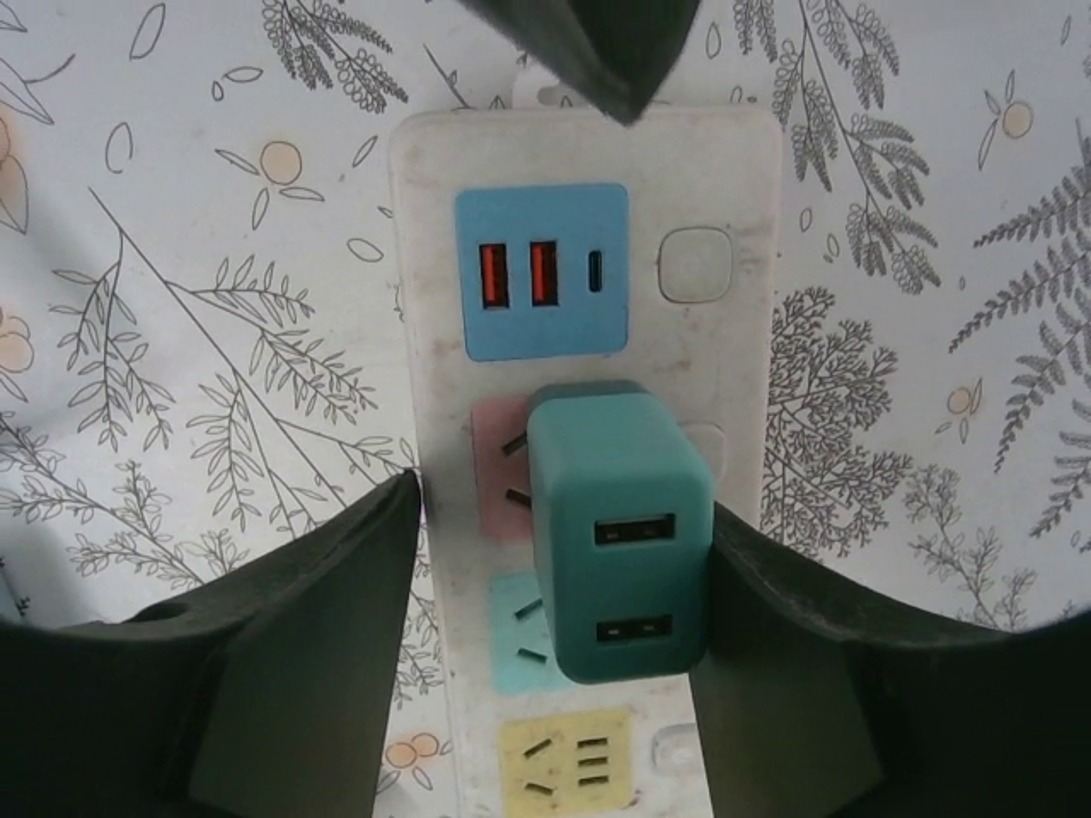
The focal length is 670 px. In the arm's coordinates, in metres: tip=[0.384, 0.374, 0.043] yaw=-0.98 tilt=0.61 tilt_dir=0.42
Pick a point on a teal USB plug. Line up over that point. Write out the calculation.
Teal USB plug: at (623, 489)
Going straight down, the gripper lands at: (541, 492)
Error right in the picture ~ 0.009 m
Error up in the picture ~ 0.018 m
Picture right, in the arm's axes = (cos(yaw), sin(yaw)) = (cos(-0.98), sin(-0.98)) = (0.557, -0.830)
Picture up, in the arm's axes = (-sin(yaw), cos(yaw)) = (0.830, 0.557)
Move = error right * picture right + error up * picture up = 0.009 * (0.557, -0.830) + 0.018 * (0.830, 0.557) = (0.020, 0.003) m
New position = tip + move = (0.384, 0.374) + (0.020, 0.003) = (0.404, 0.377) m
Length of the move = sqrt(0.020**2 + 0.003**2) = 0.02022 m
Lined up already (within 0.02 m)? 0.02022 >= 0.02, so no
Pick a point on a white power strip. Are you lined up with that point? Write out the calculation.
White power strip: at (699, 169)
Going straight down, the gripper lands at: (541, 492)
Error right in the picture ~ 0.031 m
Error up in the picture ~ 0.068 m
Picture right, in the arm's axes = (cos(yaw), sin(yaw)) = (cos(-0.98), sin(-0.98)) = (0.557, -0.830)
Picture up, in the arm's axes = (-sin(yaw), cos(yaw)) = (0.830, 0.557)
Move = error right * picture right + error up * picture up = 0.031 * (0.557, -0.830) + 0.068 * (0.830, 0.557) = (0.074, 0.012) m
New position = tip + move = (0.384, 0.374) + (0.074, 0.012) = (0.458, 0.386) m
Length of the move = sqrt(0.074**2 + 0.012**2) = 0.075 m
Lined up (within 0.02 m)? 0.075 >= 0.02, so no
